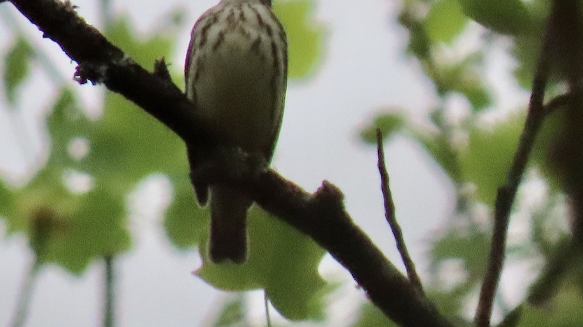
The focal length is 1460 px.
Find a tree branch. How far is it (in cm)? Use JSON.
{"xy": [393, 217], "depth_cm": 62.8}
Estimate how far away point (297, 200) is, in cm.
67.4
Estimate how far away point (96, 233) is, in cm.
77.2
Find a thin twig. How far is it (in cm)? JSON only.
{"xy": [511, 190], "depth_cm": 62.9}
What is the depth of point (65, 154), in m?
0.773
